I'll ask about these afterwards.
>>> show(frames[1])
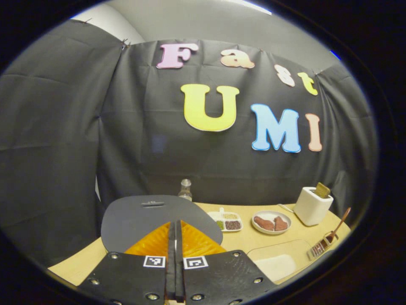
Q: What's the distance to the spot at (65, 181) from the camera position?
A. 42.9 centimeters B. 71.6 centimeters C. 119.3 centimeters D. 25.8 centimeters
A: A. 42.9 centimeters
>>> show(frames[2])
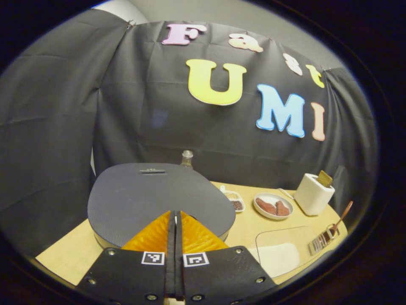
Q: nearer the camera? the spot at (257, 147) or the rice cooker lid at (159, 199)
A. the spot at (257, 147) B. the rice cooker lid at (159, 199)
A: B. the rice cooker lid at (159, 199)
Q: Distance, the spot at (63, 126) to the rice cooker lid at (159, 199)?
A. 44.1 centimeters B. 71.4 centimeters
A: B. 71.4 centimeters
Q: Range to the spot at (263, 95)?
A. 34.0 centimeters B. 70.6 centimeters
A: B. 70.6 centimeters
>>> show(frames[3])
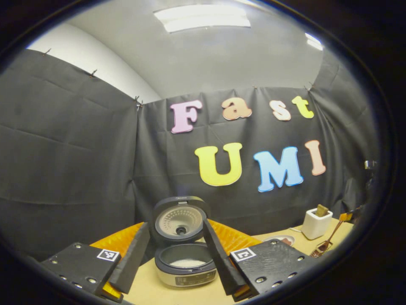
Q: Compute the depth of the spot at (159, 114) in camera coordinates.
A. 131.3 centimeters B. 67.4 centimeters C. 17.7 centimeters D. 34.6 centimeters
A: A. 131.3 centimeters
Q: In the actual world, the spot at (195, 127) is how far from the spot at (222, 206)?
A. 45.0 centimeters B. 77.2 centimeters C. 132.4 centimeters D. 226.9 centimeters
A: B. 77.2 centimeters
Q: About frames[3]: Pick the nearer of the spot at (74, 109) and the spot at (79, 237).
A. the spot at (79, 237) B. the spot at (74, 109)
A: A. the spot at (79, 237)
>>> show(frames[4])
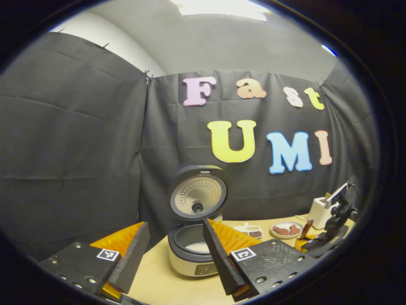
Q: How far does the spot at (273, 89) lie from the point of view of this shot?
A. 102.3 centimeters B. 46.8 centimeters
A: A. 102.3 centimeters
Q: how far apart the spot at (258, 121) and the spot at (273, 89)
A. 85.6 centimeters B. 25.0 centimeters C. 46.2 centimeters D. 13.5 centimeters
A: C. 46.2 centimeters
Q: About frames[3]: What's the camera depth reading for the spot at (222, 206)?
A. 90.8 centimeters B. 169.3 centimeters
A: A. 90.8 centimeters
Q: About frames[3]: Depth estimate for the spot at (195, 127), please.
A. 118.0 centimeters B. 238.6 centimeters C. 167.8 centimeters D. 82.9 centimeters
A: A. 118.0 centimeters
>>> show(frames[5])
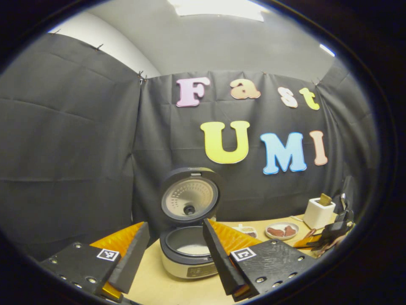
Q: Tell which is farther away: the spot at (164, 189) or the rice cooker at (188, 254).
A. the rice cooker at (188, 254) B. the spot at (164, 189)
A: B. the spot at (164, 189)
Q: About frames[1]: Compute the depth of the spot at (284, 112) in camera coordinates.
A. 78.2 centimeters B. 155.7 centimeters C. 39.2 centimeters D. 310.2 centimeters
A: A. 78.2 centimeters
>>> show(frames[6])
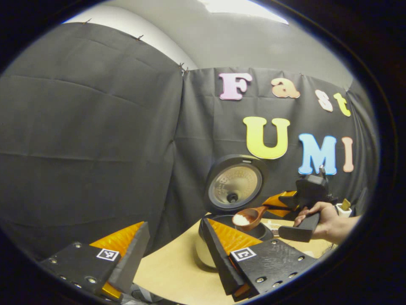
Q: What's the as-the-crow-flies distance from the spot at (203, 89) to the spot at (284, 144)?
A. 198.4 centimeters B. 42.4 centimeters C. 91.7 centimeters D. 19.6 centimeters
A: C. 91.7 centimeters
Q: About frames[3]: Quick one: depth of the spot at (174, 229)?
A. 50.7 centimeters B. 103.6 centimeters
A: A. 50.7 centimeters
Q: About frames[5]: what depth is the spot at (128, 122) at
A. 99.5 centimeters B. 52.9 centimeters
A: A. 99.5 centimeters
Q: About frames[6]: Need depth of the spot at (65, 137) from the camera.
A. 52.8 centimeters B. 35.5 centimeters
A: B. 35.5 centimeters
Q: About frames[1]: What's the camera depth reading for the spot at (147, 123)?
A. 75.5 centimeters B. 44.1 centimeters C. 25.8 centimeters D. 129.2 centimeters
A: A. 75.5 centimeters
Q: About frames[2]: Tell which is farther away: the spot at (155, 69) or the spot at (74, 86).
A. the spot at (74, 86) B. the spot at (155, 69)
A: B. the spot at (155, 69)
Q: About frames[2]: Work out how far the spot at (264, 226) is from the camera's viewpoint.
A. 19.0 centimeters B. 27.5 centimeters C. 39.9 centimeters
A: C. 39.9 centimeters
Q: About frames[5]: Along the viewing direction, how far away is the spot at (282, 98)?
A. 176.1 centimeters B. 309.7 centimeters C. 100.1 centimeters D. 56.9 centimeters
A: C. 100.1 centimeters
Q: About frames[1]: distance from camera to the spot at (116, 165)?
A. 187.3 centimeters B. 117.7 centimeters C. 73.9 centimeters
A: C. 73.9 centimeters
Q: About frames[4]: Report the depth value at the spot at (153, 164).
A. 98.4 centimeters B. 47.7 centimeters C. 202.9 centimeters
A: A. 98.4 centimeters
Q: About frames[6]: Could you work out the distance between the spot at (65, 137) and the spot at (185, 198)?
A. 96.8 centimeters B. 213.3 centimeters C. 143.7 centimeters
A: A. 96.8 centimeters
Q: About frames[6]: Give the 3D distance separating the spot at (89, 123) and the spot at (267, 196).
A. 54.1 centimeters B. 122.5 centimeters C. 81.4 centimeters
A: B. 122.5 centimeters
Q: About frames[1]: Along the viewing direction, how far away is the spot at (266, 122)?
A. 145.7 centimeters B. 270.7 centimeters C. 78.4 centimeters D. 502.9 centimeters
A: C. 78.4 centimeters
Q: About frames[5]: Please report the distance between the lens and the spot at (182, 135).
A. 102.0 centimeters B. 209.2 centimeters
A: A. 102.0 centimeters
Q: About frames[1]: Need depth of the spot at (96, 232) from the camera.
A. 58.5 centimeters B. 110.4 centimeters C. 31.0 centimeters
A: A. 58.5 centimeters
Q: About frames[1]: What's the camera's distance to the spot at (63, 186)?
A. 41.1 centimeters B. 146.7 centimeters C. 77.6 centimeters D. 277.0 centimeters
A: A. 41.1 centimeters
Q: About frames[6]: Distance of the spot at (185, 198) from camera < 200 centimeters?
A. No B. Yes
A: B. Yes
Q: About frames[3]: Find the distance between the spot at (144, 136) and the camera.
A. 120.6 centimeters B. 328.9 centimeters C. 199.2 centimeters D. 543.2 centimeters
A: A. 120.6 centimeters
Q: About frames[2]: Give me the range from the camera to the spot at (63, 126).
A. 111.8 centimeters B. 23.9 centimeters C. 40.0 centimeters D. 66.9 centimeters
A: C. 40.0 centimeters
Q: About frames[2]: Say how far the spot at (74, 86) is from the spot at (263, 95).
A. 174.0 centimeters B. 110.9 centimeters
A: B. 110.9 centimeters
